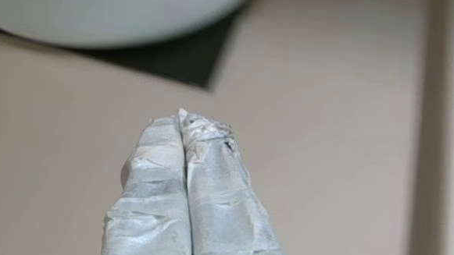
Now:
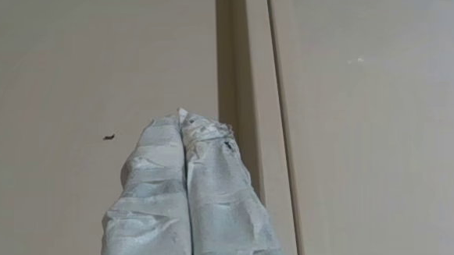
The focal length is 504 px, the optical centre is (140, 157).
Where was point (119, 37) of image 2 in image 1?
[312, 192]
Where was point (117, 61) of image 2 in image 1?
[307, 220]
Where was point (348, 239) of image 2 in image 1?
out of view
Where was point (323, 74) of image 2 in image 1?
out of view
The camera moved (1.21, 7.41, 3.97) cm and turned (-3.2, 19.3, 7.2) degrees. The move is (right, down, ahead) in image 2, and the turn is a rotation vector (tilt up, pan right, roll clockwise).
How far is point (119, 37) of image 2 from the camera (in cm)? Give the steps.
Match in image 1: (312, 192)
Lens distortion: small
Corrected for the turn = (312, 192) rotated by (3.2, -19.3, -7.2) degrees = (137, 152)
Parallax in y = 152 − 37 = 115 px
Pixels from centre = 152 − 157 = -5 px
Depth = (focal length × move down − pixels from centre × move ahead) / parallax = (504 × 7.41 − (-5) × 3.97) / 115 = (3734.64 − (-19.85)) / 115 = 3754.49 / 115 = 32.6 cm
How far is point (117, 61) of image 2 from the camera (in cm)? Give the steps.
Match in image 1: (307, 220)
Lens distortion: small
Corrected for the turn = (307, 220) rotated by (3.2, -19.3, -7.2) degrees = (136, 179)
Parallax in y = 179 − 61 = 118 px
Pixels from centre = 179 − 157 = 22 px
Depth = (focal length × move down − pixels from centre × move ahead) / parallax = (504 × 7.41 − 22 × 3.97) / 118 = (3734.64 − 87.34) / 118 = 3647.3 / 118 = 30.9 cm
